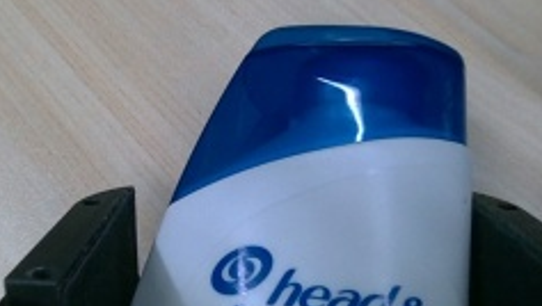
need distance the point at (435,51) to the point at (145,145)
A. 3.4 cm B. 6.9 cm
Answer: B. 6.9 cm
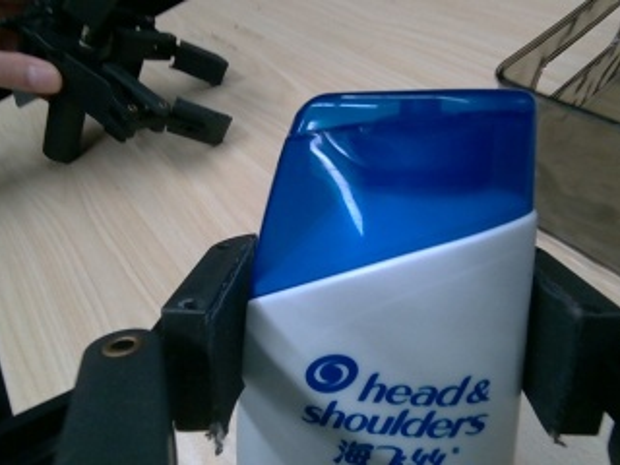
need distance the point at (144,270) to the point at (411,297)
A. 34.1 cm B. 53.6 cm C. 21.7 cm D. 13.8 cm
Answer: C. 21.7 cm
